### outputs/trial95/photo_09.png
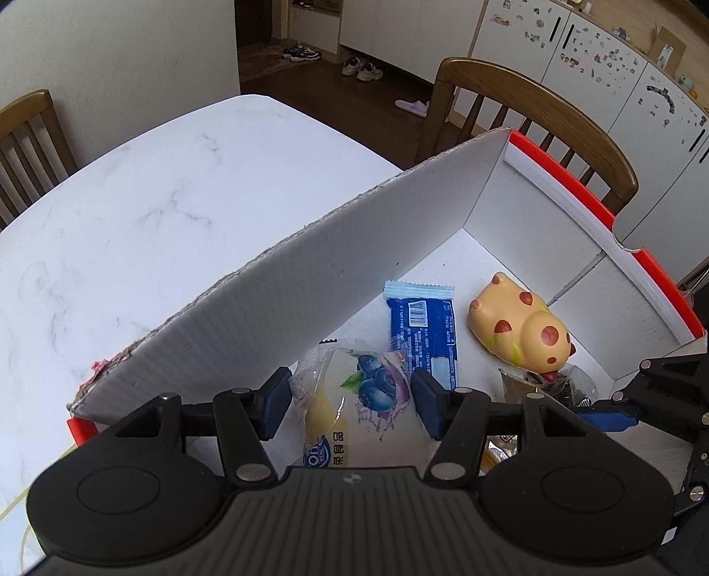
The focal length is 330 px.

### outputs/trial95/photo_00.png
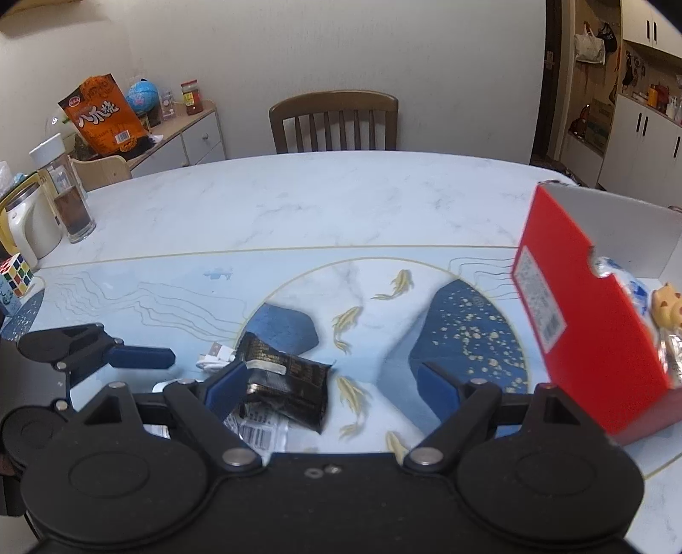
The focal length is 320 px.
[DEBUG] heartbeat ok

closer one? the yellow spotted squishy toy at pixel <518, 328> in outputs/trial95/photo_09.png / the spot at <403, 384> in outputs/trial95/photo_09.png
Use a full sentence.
Comparing the yellow spotted squishy toy at pixel <518, 328> in outputs/trial95/photo_09.png with the spot at <403, 384> in outputs/trial95/photo_09.png, the nearer to the camera is the spot at <403, 384> in outputs/trial95/photo_09.png.

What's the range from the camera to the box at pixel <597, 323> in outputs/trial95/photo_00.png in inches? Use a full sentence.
In camera coordinates, the box at pixel <597, 323> in outputs/trial95/photo_00.png has a depth of 6.1 inches.

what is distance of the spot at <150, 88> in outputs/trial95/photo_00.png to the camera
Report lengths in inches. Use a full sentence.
The distance from the camera to the spot at <150, 88> in outputs/trial95/photo_00.png is 34.6 inches.

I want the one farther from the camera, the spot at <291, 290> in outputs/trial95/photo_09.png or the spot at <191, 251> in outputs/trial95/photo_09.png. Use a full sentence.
Of the spot at <291, 290> in outputs/trial95/photo_09.png and the spot at <191, 251> in outputs/trial95/photo_09.png, the one farther from the camera is the spot at <191, 251> in outputs/trial95/photo_09.png.

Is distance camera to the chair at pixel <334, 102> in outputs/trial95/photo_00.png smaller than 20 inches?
nope

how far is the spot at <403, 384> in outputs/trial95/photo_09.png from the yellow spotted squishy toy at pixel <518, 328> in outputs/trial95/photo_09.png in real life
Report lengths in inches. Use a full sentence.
The distance from the yellow spotted squishy toy at pixel <518, 328> in outputs/trial95/photo_09.png to the spot at <403, 384> in outputs/trial95/photo_09.png is 3.6 inches.

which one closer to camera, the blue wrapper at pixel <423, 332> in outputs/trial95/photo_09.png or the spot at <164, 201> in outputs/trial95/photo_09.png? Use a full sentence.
The blue wrapper at pixel <423, 332> in outputs/trial95/photo_09.png and the spot at <164, 201> in outputs/trial95/photo_09.png differ in depth, and the closer of them is the blue wrapper at pixel <423, 332> in outputs/trial95/photo_09.png.

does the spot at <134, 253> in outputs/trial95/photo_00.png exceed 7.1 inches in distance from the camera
yep

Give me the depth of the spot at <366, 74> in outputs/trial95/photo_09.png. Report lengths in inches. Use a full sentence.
The spot at <366, 74> in outputs/trial95/photo_09.png sits 74.4 inches from the camera.

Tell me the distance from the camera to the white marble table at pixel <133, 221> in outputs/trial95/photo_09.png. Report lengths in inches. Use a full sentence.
From the look of it, the white marble table at pixel <133, 221> in outputs/trial95/photo_09.png is 9.8 inches from the camera.

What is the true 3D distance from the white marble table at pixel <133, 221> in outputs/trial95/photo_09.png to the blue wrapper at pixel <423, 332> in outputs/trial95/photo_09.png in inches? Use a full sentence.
The distance separating the white marble table at pixel <133, 221> in outputs/trial95/photo_09.png and the blue wrapper at pixel <423, 332> in outputs/trial95/photo_09.png is roughly 10.3 inches.

